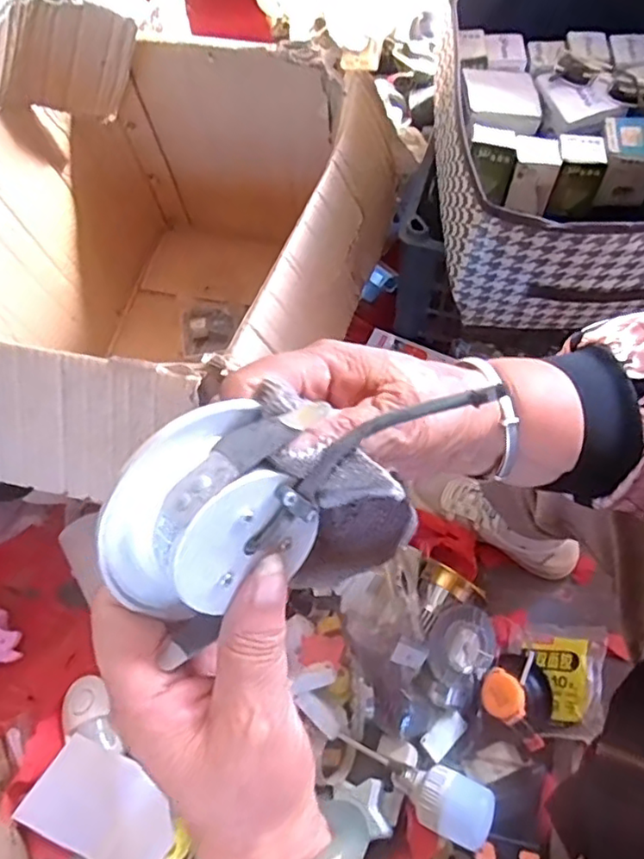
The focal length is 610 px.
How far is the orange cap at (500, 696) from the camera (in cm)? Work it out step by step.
Endpoints: (503, 668), (503, 724)
Actual size ~ 6.4 cm
Size in pixels = 724 - 668 = 56 px
Depth = focal length * actual size / size in pixels = 610 * 6.4 / 56 = 69.7 cm
